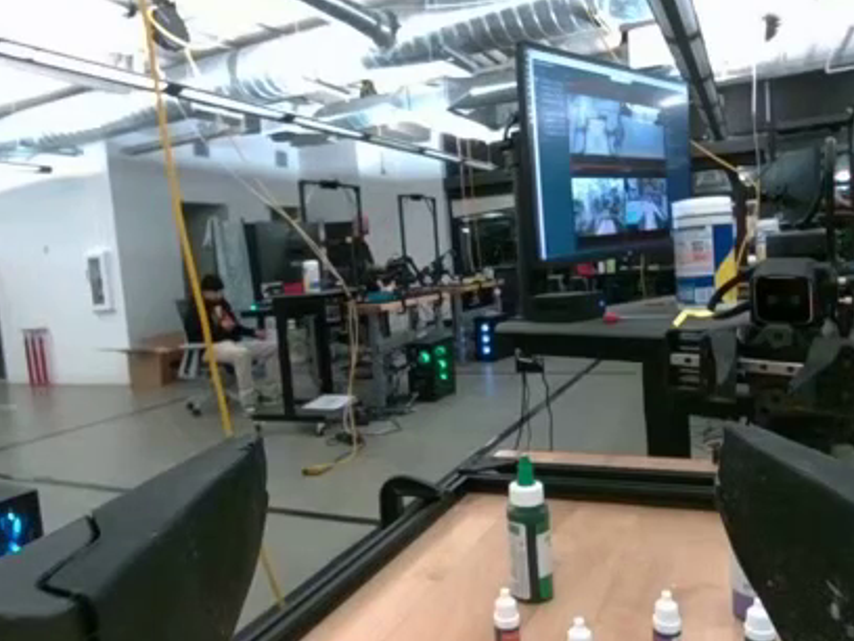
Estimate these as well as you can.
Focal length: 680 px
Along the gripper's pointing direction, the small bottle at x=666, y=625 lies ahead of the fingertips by 0.27 m.
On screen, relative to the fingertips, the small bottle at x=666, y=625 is lower.
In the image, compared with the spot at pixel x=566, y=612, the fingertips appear higher.
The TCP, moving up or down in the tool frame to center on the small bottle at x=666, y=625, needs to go 0.30 m down.
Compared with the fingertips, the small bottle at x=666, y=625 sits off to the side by 0.16 m to the right.
